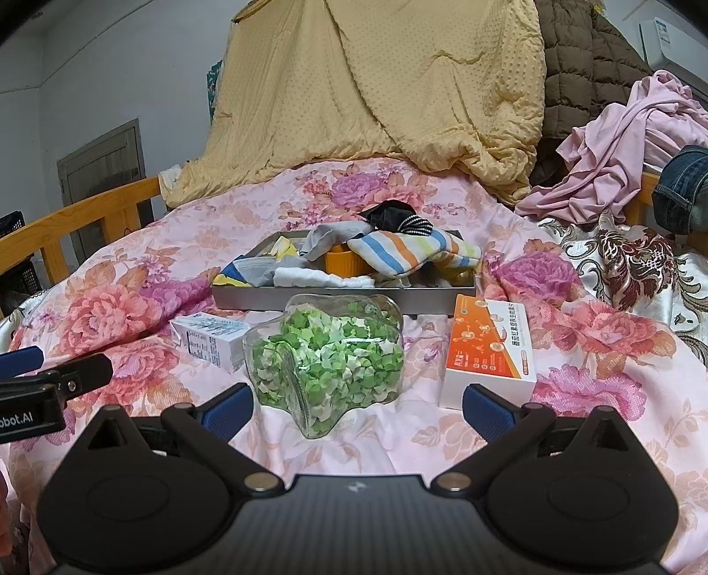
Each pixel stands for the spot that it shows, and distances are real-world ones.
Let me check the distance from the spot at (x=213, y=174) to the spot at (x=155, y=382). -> Around 81.2 centimeters
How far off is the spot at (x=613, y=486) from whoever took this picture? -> Around 4.3 centimeters
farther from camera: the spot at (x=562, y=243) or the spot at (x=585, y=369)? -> The spot at (x=562, y=243)
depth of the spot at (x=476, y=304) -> Around 32.3 centimeters
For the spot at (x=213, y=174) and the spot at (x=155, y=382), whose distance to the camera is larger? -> The spot at (x=213, y=174)
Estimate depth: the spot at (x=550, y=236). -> Around 45.6 centimeters
